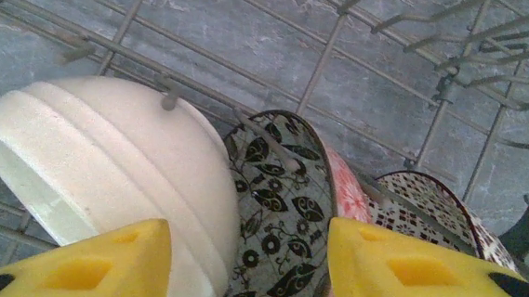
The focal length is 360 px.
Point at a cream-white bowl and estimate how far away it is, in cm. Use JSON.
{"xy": [89, 150], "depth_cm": 9.7}
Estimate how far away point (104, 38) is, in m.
0.202
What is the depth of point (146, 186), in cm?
10.1
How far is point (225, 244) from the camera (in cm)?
12.2
